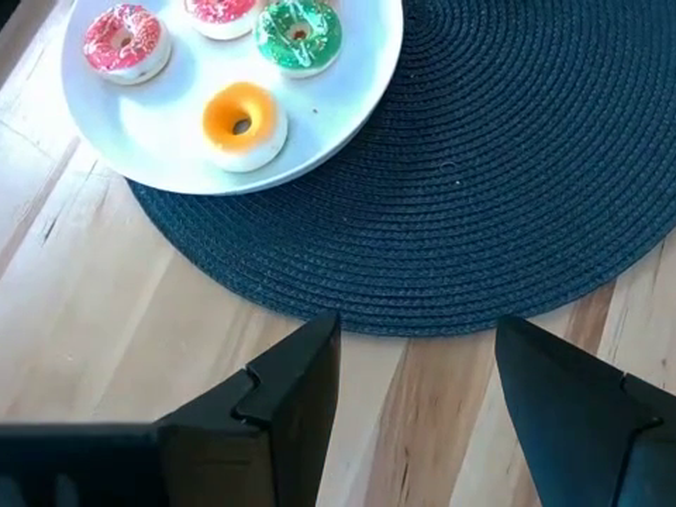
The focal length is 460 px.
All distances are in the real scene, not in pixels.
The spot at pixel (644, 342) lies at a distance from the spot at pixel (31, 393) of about 30.7 centimetres.
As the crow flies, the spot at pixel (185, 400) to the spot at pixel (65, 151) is 16.8 centimetres.
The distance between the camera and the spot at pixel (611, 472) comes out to 5.7 centimetres.
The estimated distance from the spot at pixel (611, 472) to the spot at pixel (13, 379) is 28.6 centimetres.
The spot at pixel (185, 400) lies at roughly 23.4 centimetres from the camera.
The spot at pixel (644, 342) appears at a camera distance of 20.1 centimetres.
